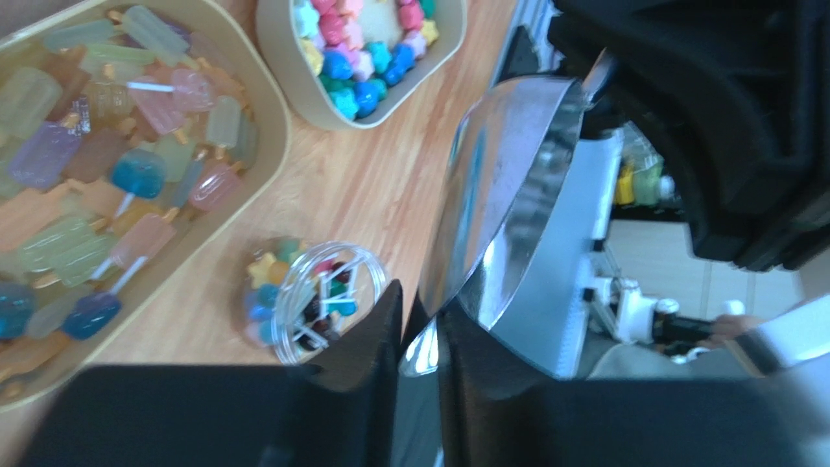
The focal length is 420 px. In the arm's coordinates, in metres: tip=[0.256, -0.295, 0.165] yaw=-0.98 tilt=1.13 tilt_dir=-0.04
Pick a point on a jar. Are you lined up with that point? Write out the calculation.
Jar: pixel (315, 284)
Spot straight below the gripper: (418, 291)
Gap right in the image ≈ 0.045 m (measured in the arm's xy plane; from this camera angle, the point appears left of the landing spot)
Gap up in the image ≈ -0.017 m
Image right, in the arm's axes = (cos(yaw), sin(yaw)) = (cos(-0.98), sin(-0.98)) = (0.557, -0.830)
Image up, in the arm's axes = (-sin(yaw), cos(yaw)) = (0.830, 0.557)
Move = gap right * image right + gap up * image up = 0.045 * (0.557, -0.830) + (-0.017) * (0.830, 0.557) = (0.011, -0.047) m
New position = tip + move = (0.256, -0.295) + (0.011, -0.047) = (0.267, -0.342) m
Length of the move = sqrt(0.011^2 + (-0.047)^2) = 0.048 m
Lined up (within 0.02 m)? 0.048 >= 0.02, so no
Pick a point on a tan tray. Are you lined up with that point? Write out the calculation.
Tan tray: pixel (263, 93)
Spot straight below the gripper: (418, 291)
Gap right in the image ≈ 0.013 m (measured in the arm's xy plane; from this camera angle, the point appears left of the landing spot)
Gap up in the image ≈ 0.093 m
Image right, in the arm's axes = (cos(yaw), sin(yaw)) = (cos(-0.98), sin(-0.98)) = (0.557, -0.830)
Image up, in the arm's axes = (-sin(yaw), cos(yaw)) = (0.830, 0.557)
Move = gap right * image right + gap up * image up = 0.013 * (0.557, -0.830) + 0.093 * (0.830, 0.557) = (0.084, 0.041) m
New position = tip + move = (0.256, -0.295) + (0.084, 0.041) = (0.340, -0.254) m
Length of the move = sqrt(0.084^2 + 0.041^2) = 0.093 m
Lined up (within 0.02 m)? 0.093 >= 0.02, so no
